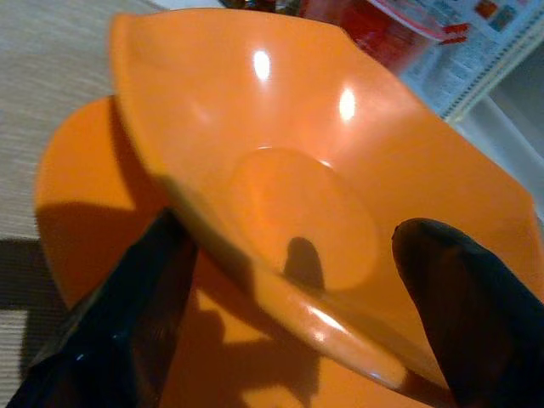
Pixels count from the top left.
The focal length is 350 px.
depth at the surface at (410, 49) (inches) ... 10.7
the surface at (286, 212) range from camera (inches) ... 6.5
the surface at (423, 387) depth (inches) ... 2.9
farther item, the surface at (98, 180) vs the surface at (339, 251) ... surface at (339, 251)
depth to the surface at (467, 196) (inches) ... 7.1
